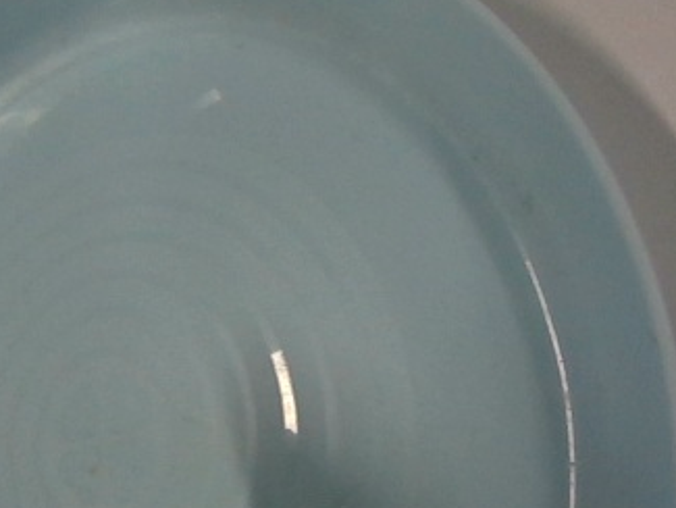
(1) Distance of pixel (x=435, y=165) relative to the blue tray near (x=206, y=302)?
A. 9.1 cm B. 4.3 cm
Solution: B.
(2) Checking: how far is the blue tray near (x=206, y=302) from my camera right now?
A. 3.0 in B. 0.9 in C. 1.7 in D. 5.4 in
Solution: D.
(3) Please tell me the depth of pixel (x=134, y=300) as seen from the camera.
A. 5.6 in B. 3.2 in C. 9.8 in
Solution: A.
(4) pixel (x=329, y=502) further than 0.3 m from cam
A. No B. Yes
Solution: A.
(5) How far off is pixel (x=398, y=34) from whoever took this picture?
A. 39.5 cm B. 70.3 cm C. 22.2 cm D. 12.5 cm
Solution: D.
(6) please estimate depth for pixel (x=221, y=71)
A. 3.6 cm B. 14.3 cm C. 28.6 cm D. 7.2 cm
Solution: B.
